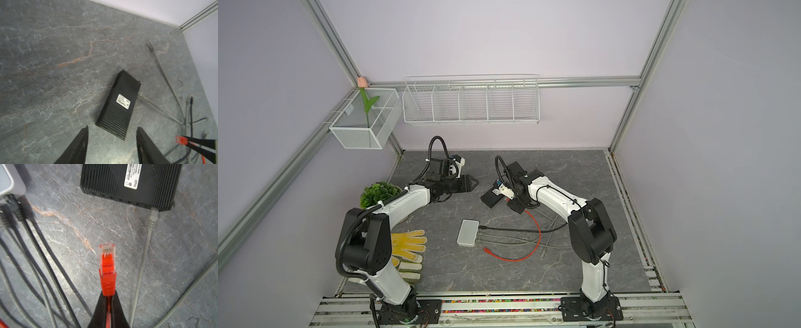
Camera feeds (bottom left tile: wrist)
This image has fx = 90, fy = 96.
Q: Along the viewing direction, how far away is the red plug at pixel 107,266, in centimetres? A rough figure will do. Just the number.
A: 7
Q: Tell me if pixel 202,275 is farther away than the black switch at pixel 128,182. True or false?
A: true
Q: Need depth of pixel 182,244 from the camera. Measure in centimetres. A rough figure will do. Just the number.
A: 19
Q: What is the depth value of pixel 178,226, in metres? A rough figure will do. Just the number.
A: 0.18
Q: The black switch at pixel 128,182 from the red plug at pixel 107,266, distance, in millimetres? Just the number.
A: 119
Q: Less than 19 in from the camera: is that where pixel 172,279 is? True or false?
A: true
